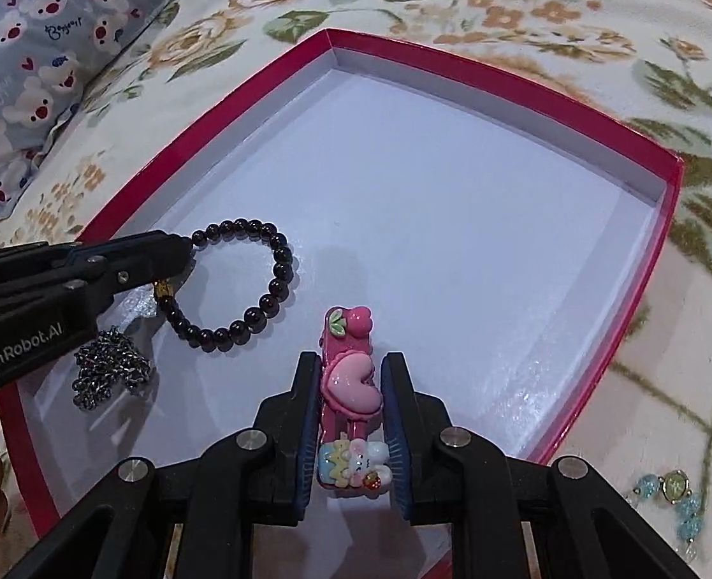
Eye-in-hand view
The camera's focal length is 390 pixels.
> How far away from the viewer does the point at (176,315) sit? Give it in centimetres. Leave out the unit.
16.1
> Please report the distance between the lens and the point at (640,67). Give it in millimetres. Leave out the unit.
170
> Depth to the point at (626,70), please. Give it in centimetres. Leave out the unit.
17.3
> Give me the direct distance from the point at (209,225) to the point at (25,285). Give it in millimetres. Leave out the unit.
100
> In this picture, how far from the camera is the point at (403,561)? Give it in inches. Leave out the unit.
4.0
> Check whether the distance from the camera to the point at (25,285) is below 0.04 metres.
no
